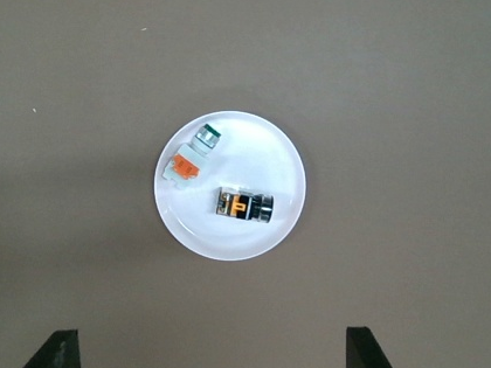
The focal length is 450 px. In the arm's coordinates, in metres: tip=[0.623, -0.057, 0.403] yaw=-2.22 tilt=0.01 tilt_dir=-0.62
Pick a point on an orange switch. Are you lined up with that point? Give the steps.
Orange switch: pixel (244, 205)
Going straight down, the gripper lands at: (230, 186)
Offset right in the picture ~ 0.017 m
Offset up in the picture ~ -0.019 m
Picture right, in the arm's axes = (cos(yaw), sin(yaw)) = (cos(-2.22), sin(-2.22)) = (-0.605, -0.797)
Picture up, in the arm's axes = (-sin(yaw), cos(yaw)) = (0.797, -0.605)
Move = offset right * picture right + offset up * picture up = 0.017 * (-0.605, -0.797) + (-0.019) * (0.797, -0.605) = (-0.025, -0.002) m
Target = tip + move = (0.623, -0.057) + (-0.025, -0.002) = (0.598, -0.059) m
Distance to move = sqrt((-0.025)**2 + (-0.002)**2) = 0.025 m
Lined up (within 0.02 m)? 0.025 >= 0.02, so no
